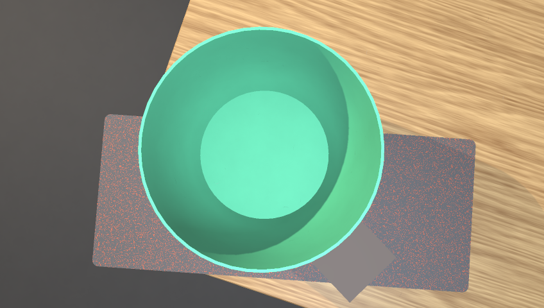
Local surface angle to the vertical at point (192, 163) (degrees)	23
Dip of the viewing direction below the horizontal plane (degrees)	88
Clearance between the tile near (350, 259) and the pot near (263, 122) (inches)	1.8
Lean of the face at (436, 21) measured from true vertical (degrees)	90
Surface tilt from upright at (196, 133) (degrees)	23
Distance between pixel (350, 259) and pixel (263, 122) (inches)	9.1
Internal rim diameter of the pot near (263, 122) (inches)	9.5
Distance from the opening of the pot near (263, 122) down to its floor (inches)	6.7
